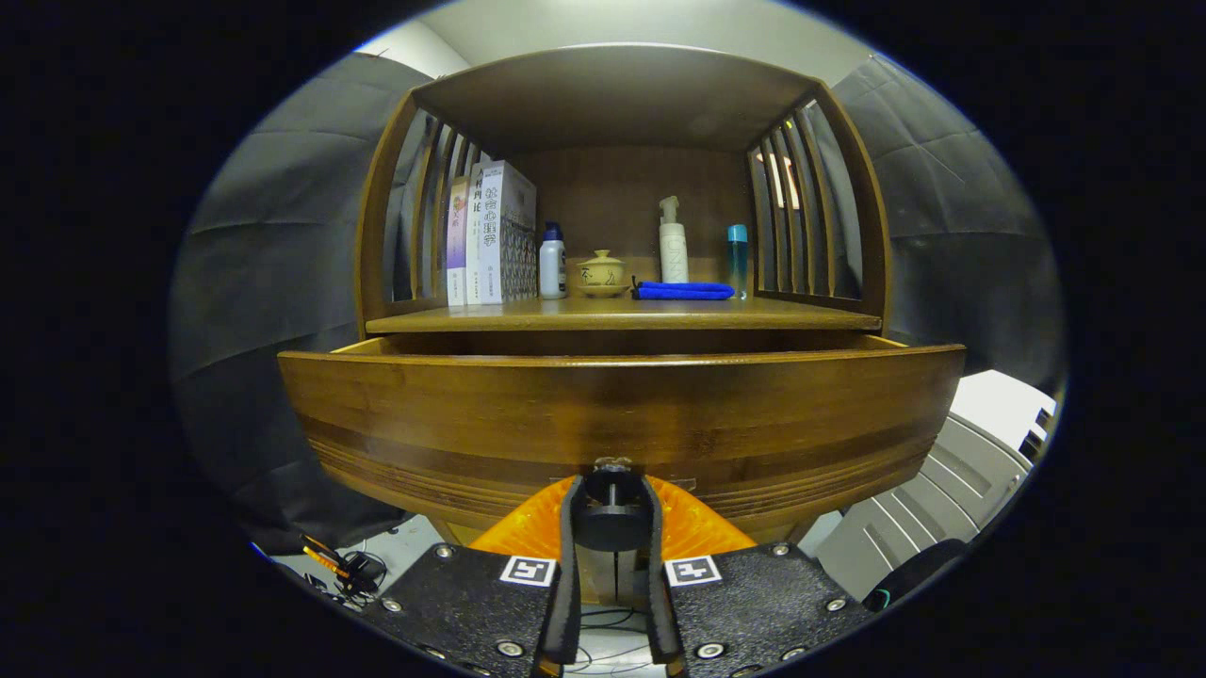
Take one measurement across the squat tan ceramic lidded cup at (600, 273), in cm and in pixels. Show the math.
Real span: about 7.1 cm
Endpoints: (578, 273), (625, 273)
Span in pixels = 625 - 578 = 47 px
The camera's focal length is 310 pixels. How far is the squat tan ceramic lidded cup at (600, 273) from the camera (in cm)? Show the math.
Distance = focal length * real span / span in pixels = 310 * 7.1 / 47 = 46.8 cm
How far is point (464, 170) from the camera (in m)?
0.407
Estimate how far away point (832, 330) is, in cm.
24.8
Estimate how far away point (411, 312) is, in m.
0.335
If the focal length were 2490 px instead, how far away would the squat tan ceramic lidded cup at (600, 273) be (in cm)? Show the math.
Distance = focal length * real span / span in pixels = 2490 * 7.1 / 47 = 376.1 cm
